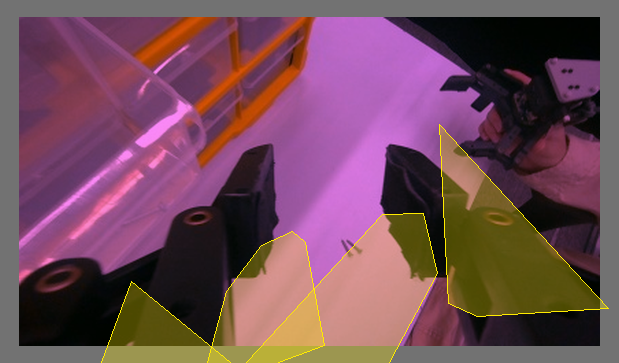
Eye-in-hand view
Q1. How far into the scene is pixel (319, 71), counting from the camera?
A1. about 19.0 inches

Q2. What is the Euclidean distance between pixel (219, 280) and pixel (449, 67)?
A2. about 23.4 inches

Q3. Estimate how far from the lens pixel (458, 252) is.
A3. about 3.2 inches

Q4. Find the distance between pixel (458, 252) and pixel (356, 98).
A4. about 16.8 inches

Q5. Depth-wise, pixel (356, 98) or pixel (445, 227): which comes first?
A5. pixel (445, 227)

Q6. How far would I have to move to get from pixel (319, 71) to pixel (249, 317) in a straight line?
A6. about 14.7 inches

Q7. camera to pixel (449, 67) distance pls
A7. about 21.0 inches

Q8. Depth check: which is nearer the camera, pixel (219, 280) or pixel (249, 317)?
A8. pixel (219, 280)

